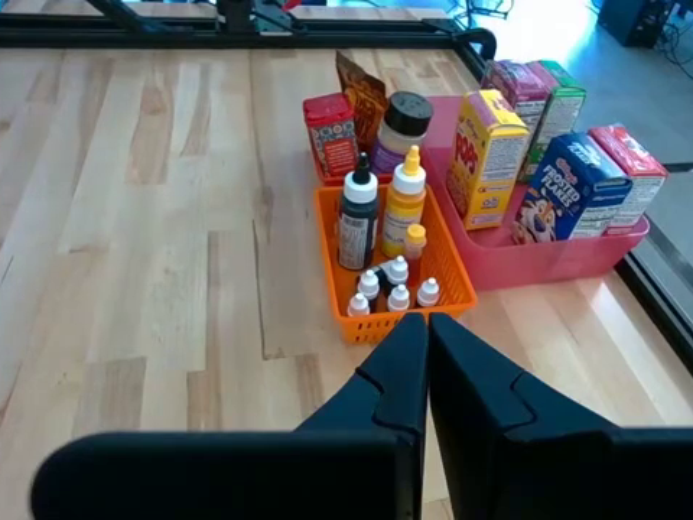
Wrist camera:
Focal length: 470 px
Prompt: Suppose the blue carton seen at (578, 189) gets flicked horizontally so it crosses the whole picture before leaving. Does it go left or right?
Response: left

Prompt: Is the blue carton seen at (578, 189) lost if only the right half of the frame is kept?
Response: no

